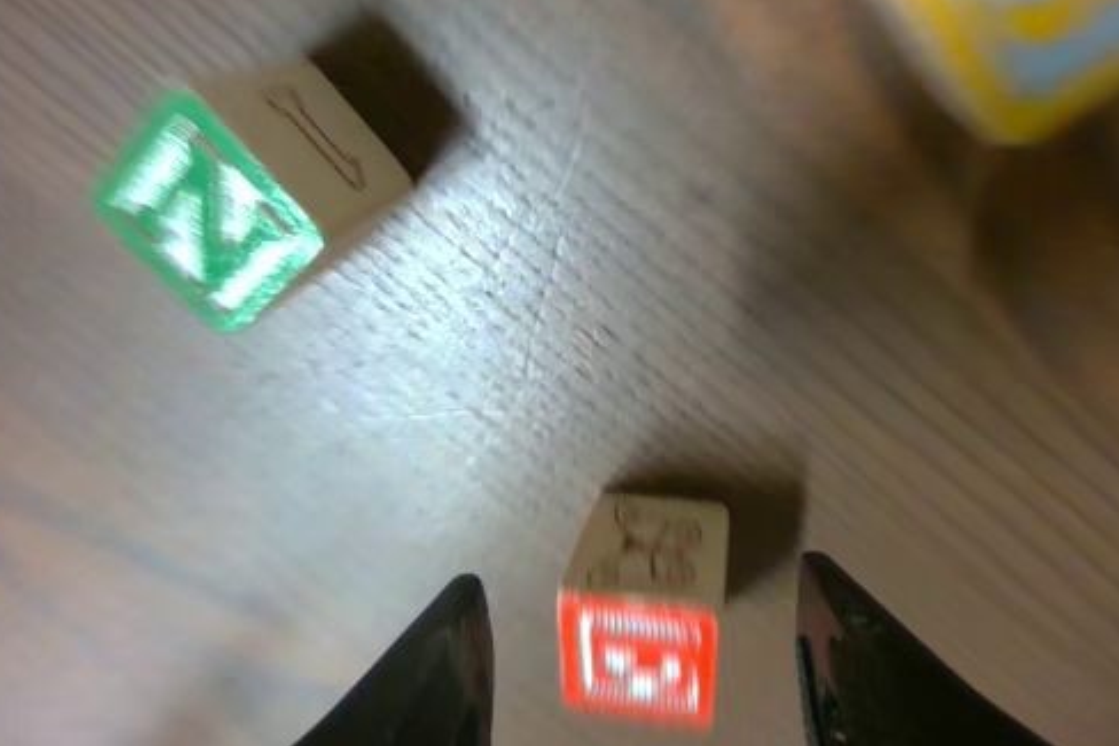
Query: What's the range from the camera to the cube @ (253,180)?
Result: about 10.7 cm
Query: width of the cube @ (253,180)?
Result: about 4.1 cm
